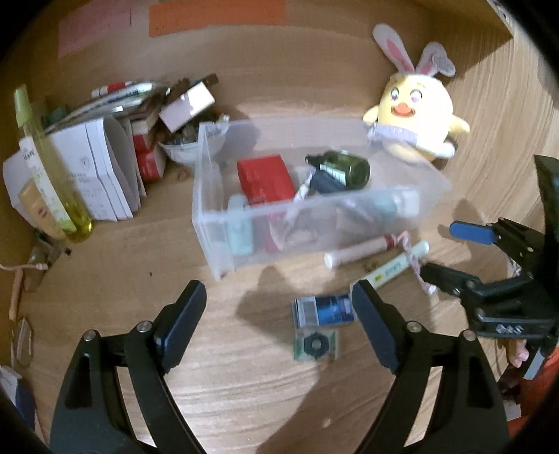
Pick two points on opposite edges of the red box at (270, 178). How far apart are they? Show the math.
True size: about 5.8 cm
Endpoints: (240, 183), (290, 176)
Size in the image = sqrt((290 - 240)^2 + (183 - 176)^2) = 50 px
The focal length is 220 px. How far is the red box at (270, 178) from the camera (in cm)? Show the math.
Depth = focal length * true size / size in the image = 220 * 5.8 / 50 = 25.5 cm
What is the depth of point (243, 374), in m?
0.128
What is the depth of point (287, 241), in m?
0.174
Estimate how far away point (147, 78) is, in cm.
22.7
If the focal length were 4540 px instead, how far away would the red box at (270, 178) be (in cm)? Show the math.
Depth = focal length * true size / size in the image = 4540 * 5.8 / 50 = 526.6 cm
